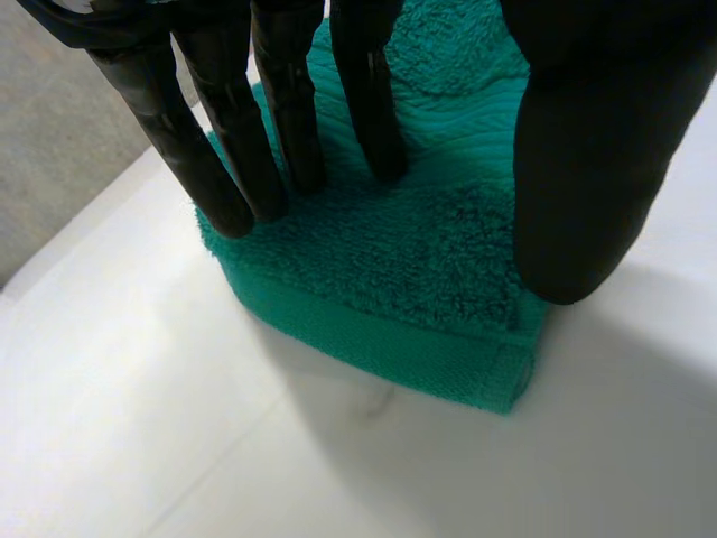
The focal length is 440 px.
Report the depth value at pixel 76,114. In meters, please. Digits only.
0.530
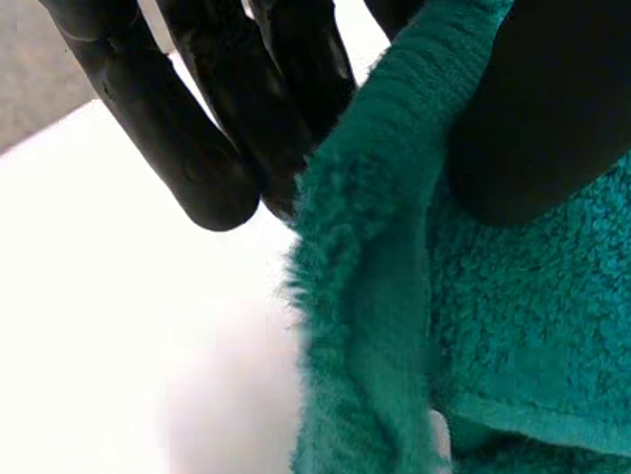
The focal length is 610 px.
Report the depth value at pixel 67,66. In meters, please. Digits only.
0.603
